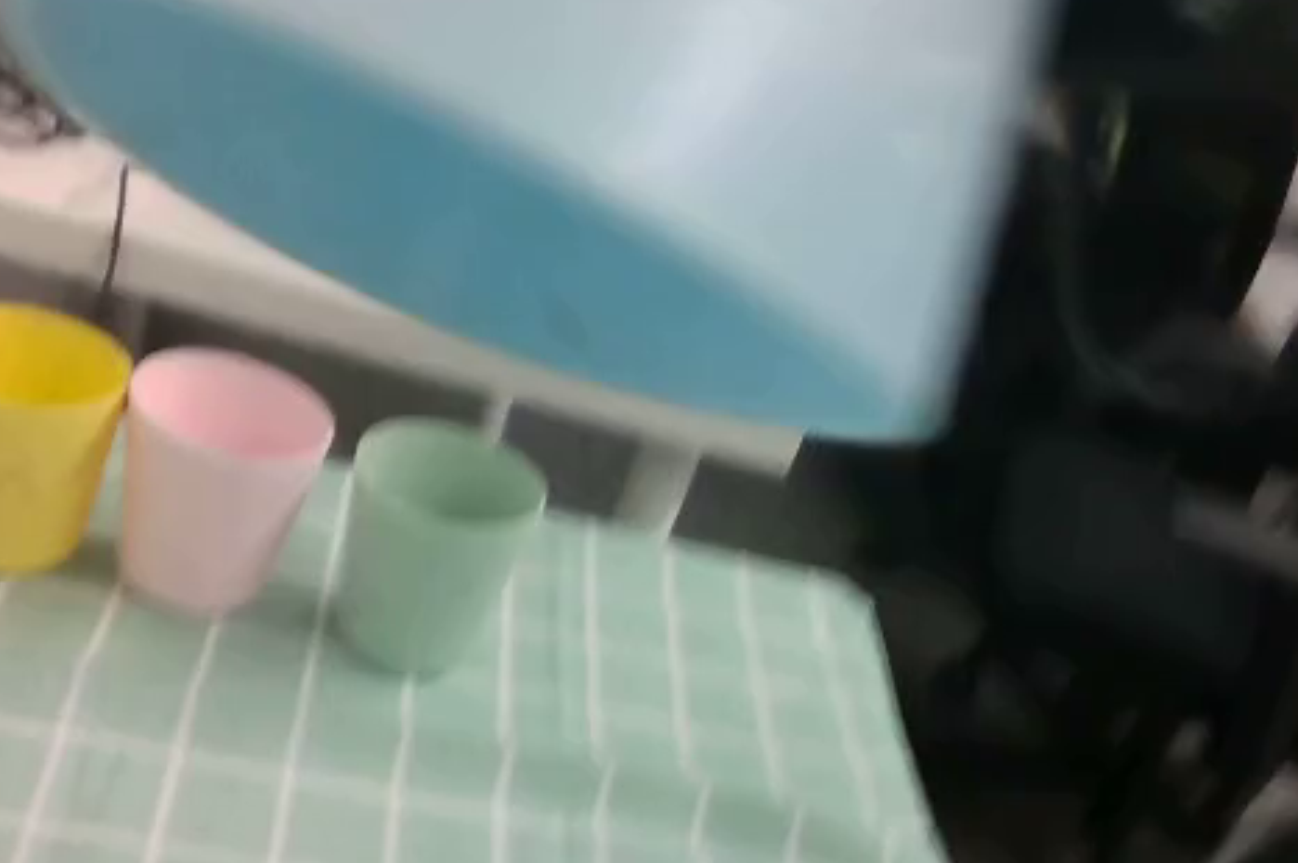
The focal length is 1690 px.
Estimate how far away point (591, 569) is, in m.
0.817
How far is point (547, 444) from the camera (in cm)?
97.3
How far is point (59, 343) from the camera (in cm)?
67.1
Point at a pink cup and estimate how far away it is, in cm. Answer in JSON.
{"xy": [232, 435], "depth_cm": 69.5}
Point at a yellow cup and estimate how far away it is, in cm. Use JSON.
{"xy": [20, 382], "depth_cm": 67.1}
